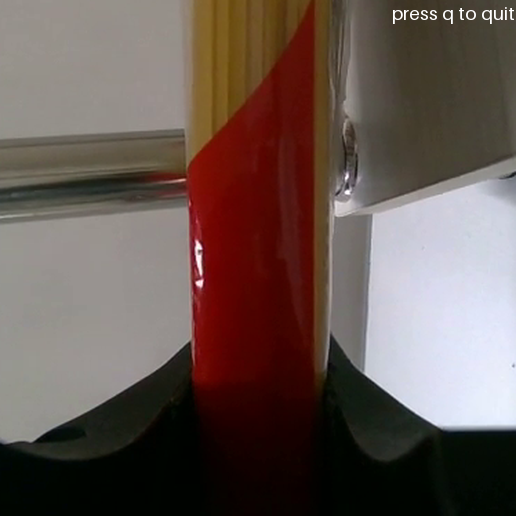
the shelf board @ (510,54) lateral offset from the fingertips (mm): right by 49
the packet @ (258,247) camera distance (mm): 91
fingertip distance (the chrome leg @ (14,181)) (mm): 83
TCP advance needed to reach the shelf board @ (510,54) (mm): 17
